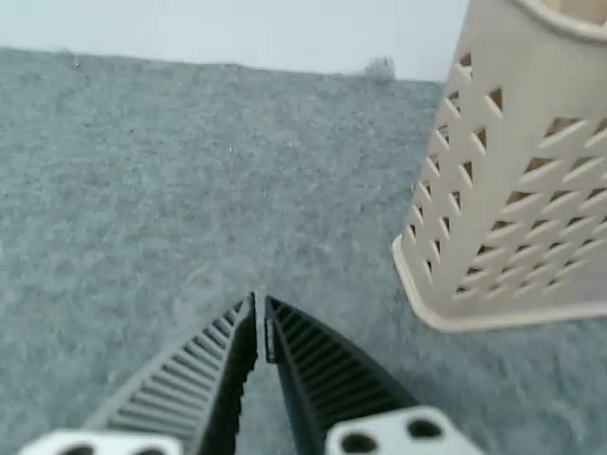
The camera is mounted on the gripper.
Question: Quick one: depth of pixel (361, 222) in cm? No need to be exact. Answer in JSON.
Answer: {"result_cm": 27}

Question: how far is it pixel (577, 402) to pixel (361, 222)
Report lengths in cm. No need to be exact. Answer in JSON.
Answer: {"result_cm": 14}

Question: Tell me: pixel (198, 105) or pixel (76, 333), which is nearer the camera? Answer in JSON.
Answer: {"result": "pixel (76, 333)"}

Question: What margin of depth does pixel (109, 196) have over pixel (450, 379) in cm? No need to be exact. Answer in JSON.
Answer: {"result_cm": 7}

